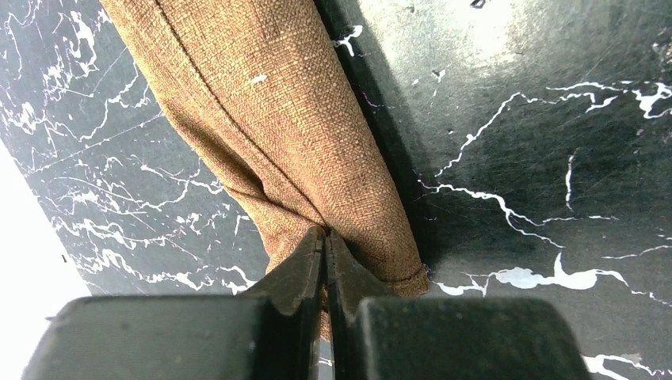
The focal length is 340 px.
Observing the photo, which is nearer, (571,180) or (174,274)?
(571,180)

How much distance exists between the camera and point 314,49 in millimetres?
110

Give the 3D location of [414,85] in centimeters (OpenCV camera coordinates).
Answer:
(2.7, -3.5, 11.0)

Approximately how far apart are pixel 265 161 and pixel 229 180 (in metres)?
0.027

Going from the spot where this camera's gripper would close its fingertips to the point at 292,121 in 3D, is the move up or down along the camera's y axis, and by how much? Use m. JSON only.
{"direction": "up", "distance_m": 0.042}

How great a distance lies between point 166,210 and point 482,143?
0.741 feet

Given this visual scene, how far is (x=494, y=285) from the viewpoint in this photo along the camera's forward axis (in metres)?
0.123

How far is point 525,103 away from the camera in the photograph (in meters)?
0.095

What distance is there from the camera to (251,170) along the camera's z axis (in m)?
0.150

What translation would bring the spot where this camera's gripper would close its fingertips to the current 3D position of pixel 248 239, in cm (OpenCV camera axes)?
(-4.6, 1.0, 5.5)

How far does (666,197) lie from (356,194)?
0.083 meters

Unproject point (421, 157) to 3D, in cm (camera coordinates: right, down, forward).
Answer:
(3.2, -1.3, 11.9)

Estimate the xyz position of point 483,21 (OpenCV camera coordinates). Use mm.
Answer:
(42, -47, 92)

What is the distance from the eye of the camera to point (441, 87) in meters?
0.106

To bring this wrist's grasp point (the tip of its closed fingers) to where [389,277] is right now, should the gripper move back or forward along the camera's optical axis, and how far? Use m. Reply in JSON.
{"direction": "back", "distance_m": 0.023}

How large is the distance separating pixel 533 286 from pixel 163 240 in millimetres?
263

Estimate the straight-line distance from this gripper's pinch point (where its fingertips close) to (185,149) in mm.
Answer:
109

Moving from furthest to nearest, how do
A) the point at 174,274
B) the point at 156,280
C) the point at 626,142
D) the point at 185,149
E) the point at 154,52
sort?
the point at 156,280 > the point at 174,274 > the point at 185,149 > the point at 154,52 > the point at 626,142

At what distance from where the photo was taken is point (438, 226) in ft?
0.415

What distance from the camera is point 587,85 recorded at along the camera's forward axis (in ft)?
0.279

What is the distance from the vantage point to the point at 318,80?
0.111 m

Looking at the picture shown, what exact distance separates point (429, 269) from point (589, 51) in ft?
0.289

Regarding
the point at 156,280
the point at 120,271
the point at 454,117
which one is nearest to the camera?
the point at 454,117

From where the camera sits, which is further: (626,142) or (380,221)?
(380,221)

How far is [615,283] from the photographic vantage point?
0.327 ft

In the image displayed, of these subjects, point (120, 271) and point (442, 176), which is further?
point (120, 271)
